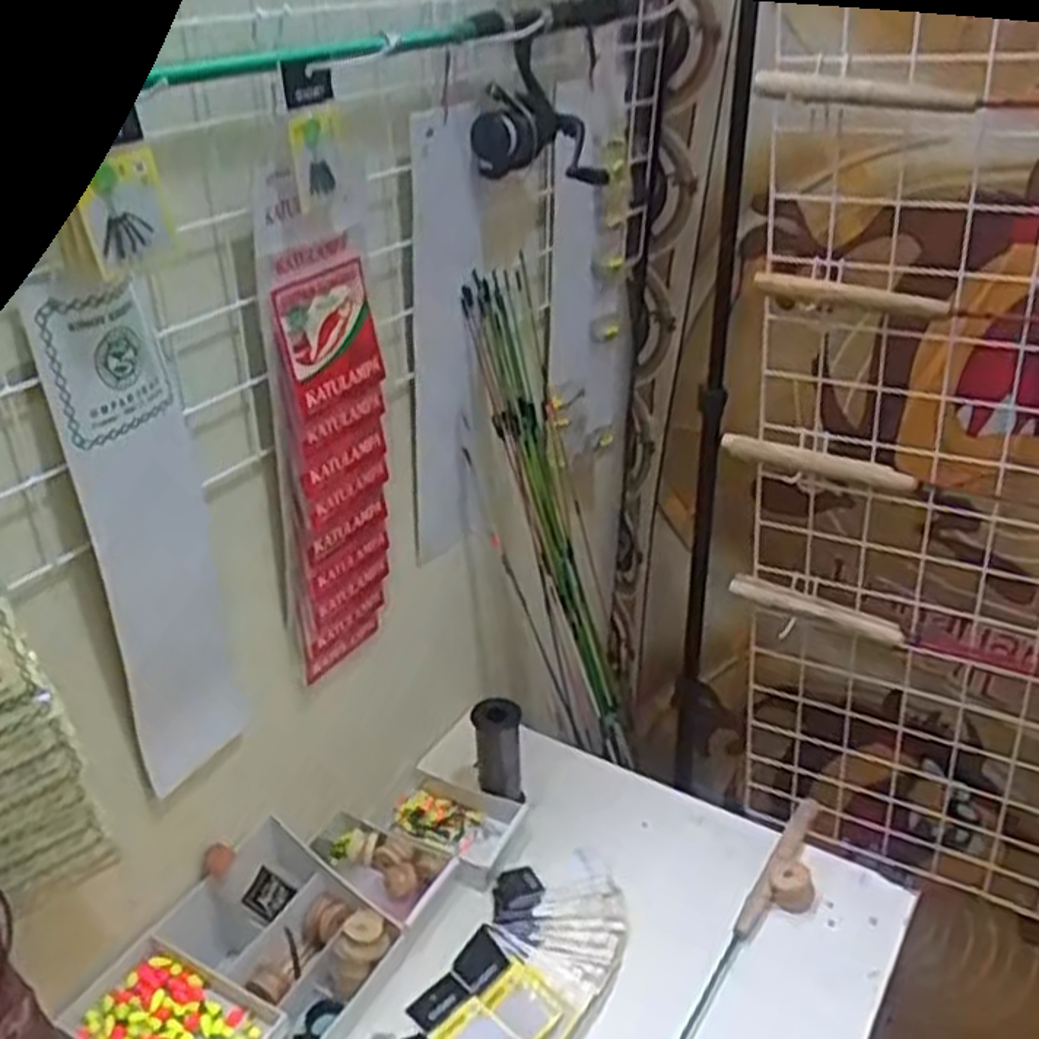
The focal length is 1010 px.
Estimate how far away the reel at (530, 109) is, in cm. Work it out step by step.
Edge pixels: (525, 37), (525, 169)
Real span ~ 11.2 cm
Span in the image = 169 - 37 = 132 px
Depth = focal length * real span / span in the image = 1010 * 11.2 / 132 = 85.7 cm
